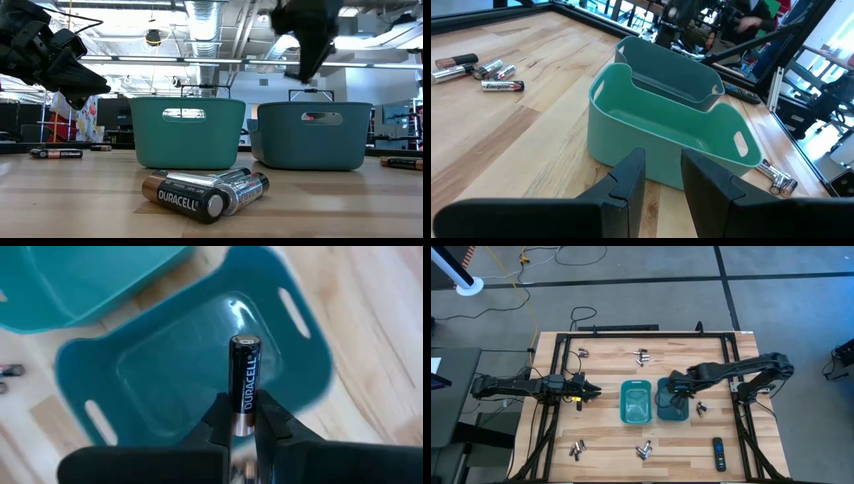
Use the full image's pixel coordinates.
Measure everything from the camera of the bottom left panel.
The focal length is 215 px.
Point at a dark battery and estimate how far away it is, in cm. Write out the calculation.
Location: (244, 381)
Endpoints: (245, 335), (245, 435)
Span in the image = 435 − 335 = 100 px
Physical span ≈ 4.5 cm
Depth = focal length × physical span ÷ span in the image = 215 × 4.5 ÷ 100 = 9.7 cm
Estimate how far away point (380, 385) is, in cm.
25.3
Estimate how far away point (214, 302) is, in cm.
23.6
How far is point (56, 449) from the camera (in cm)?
25.3
